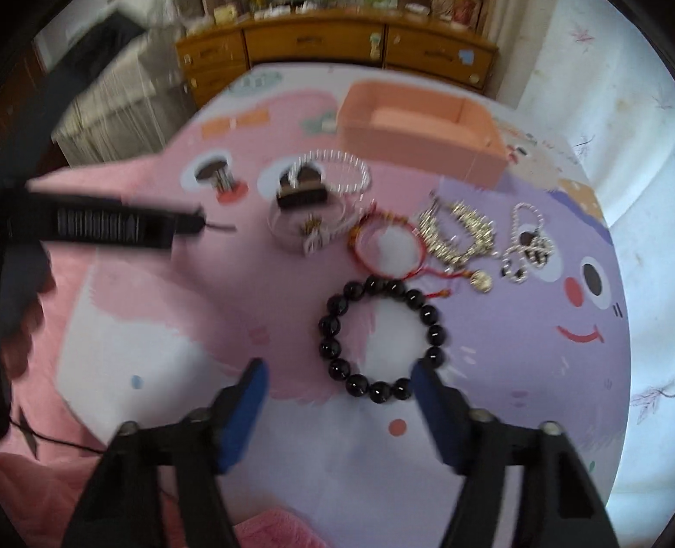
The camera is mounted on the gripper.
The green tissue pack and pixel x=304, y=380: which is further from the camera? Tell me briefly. This photo doesn't show any green tissue pack.
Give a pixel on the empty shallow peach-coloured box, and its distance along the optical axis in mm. x=417, y=123, 294 mm
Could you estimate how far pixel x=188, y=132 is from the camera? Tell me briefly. It's about 310 mm away.
